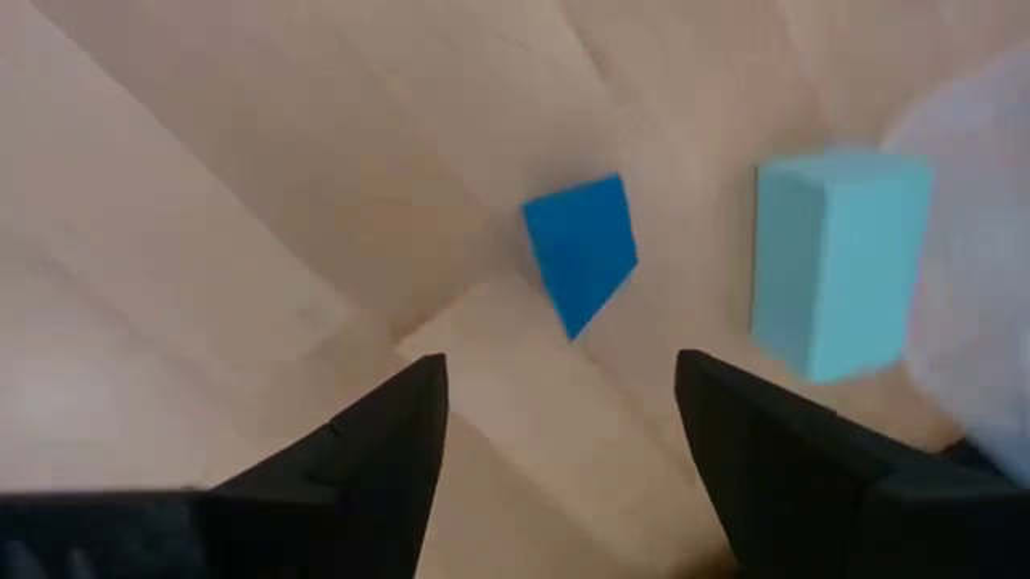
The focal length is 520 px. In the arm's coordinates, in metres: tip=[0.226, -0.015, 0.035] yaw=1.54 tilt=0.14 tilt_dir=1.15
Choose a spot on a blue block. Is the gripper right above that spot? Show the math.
Blue block: at (576, 217)
Where the gripper would land: (526, 278)
Gap right in the picture ≈ 0.014 m
Gap up in the picture ≈ 0.018 m
Picture right, in the arm's axes = (cos(yaw), sin(yaw)) = (cos(1.54), sin(1.54)) = (0.031, 1.000)
Picture up, in the arm's axes = (-sin(yaw), cos(yaw)) = (-1.000, 0.031)
Move = gap right · picture right + gap up · picture up = 0.014 · (0.031, 1.000) + 0.018 · (-1.000, 0.031) = (-0.018, 0.015) m
New position = tip + move = (0.226, -0.015) + (-0.018, 0.015) = (0.208, 0.000) m
Distance to move = √((-0.018)² + 0.015²) = 0.023 m
Lined up (within 0.02 m)? 0.023 ≥ 0.02, so no
